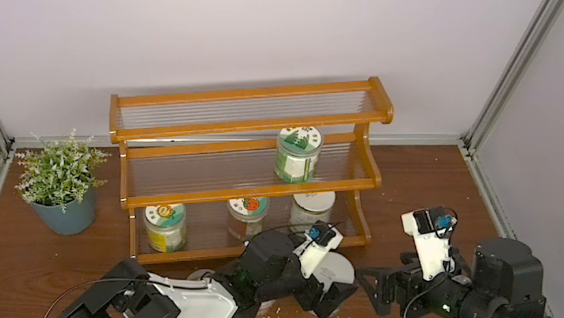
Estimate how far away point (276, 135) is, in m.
0.918
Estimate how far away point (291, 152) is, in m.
0.902
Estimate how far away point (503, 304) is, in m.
0.539
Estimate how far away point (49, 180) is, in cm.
94.0
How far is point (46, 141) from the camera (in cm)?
99.0
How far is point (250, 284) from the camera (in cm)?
75.4
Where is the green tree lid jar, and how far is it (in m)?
(296, 156), 0.904 m
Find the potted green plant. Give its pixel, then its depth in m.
(59, 180), 0.965 m
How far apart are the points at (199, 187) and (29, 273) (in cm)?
40.1
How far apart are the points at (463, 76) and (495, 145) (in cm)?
21.8
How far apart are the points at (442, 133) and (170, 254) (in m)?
0.793
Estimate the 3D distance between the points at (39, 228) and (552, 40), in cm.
112.9
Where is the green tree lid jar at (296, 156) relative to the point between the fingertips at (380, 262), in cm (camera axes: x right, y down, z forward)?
-9.9, -16.9, 15.8
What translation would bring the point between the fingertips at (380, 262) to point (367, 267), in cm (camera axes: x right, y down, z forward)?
-3.7, -0.1, -5.2
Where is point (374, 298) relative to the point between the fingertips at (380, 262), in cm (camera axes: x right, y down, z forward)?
-3.2, 3.9, -6.7
